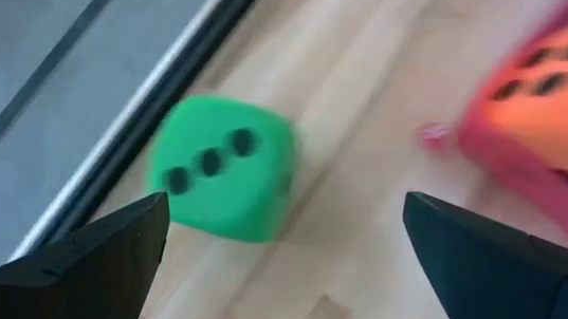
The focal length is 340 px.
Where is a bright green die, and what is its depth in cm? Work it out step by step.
Location: (223, 148)
Edges: (207, 231), (239, 103)
Span in pixels = sqrt((239 - 207)^2 + (231 - 103)^2) = 132 px
Physical span ≈ 7.6 cm
Distance from the camera = focal length * physical span / span in pixels = 340 * 7.6 / 132 = 19.6 cm
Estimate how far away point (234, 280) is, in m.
0.255
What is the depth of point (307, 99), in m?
0.277
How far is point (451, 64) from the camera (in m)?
0.260
